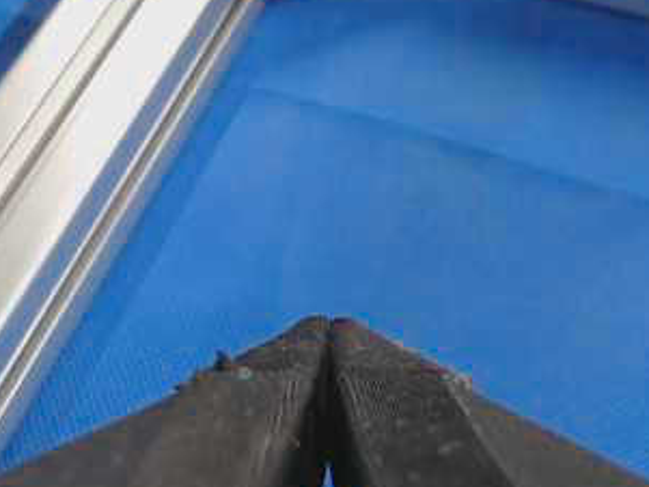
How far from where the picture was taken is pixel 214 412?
0.351 feet

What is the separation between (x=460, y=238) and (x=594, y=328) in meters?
0.034

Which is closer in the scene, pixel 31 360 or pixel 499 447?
pixel 499 447

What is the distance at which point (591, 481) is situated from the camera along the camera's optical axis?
8.7 centimetres

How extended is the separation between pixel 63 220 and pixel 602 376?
0.356 feet

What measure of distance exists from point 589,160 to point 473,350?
0.061m

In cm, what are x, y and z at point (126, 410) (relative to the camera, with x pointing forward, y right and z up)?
(26.0, -3.8, -3.2)

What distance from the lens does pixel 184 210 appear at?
0.960 feet

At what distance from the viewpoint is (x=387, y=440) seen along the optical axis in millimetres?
100

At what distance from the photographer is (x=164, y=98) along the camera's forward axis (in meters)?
0.295

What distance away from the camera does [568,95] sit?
1.052ft

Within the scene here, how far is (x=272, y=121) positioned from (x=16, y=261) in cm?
7.8

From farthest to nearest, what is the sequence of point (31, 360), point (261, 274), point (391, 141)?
point (391, 141)
point (261, 274)
point (31, 360)

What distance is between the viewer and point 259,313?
10.82 inches

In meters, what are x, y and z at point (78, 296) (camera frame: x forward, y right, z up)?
(0.270, -0.048, -0.010)

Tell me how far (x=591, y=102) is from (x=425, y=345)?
0.083 m

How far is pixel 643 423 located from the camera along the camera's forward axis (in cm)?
26.1

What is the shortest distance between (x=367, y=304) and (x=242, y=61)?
78 millimetres

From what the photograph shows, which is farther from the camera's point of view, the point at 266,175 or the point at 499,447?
the point at 266,175

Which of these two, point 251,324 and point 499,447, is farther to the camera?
point 251,324

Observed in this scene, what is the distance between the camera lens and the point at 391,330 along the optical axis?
0.273 meters

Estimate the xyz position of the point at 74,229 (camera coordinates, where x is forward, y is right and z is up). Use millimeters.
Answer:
(265, -48, 3)

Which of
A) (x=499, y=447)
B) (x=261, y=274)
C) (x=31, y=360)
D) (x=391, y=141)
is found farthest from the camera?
(x=391, y=141)
